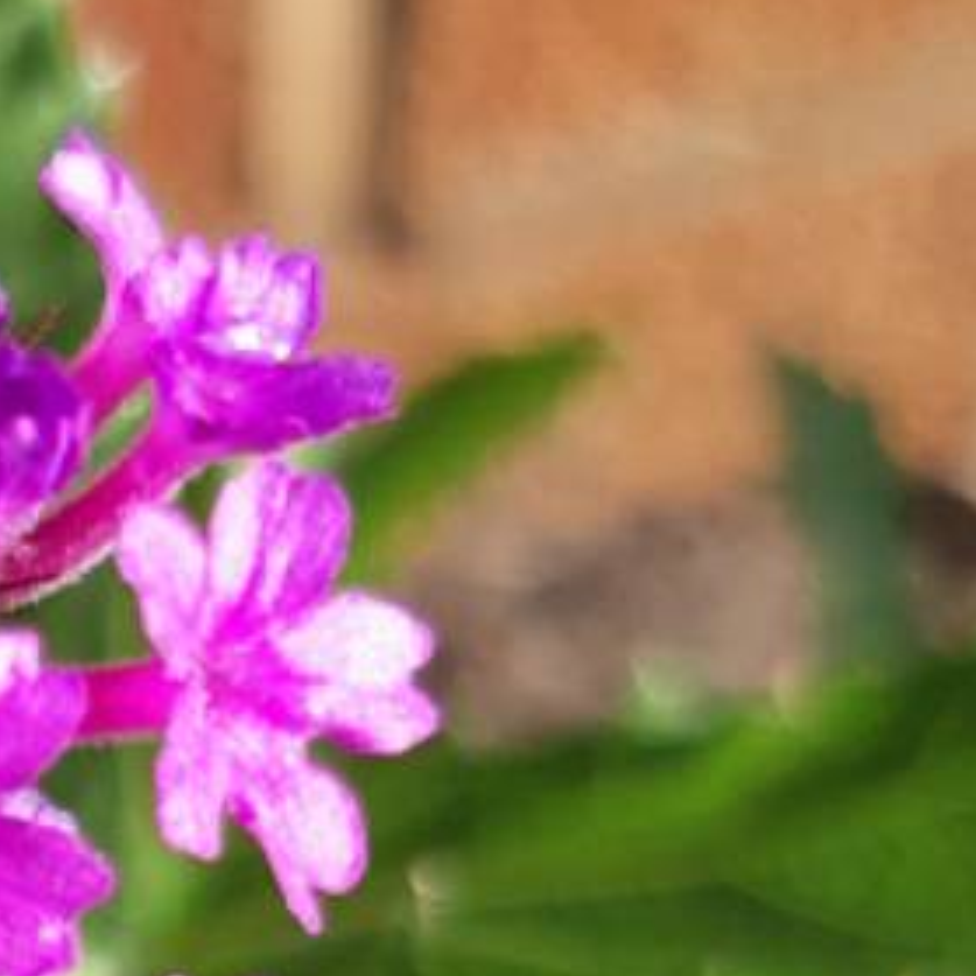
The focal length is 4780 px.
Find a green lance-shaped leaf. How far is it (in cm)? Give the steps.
Pixel: (848, 515)
Edge pixels: (792, 355), (883, 662)
Apparent size = √((883 − 792)² + (662 − 355)²) = 320 px
Physical size ≈ 1.6 cm
Distance from the camera = focal length × physical size / apparent size = 4780 × 1.6 / 320 = 23.9 cm
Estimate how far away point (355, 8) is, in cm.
25.6
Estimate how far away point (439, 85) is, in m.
0.26
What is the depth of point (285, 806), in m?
0.16
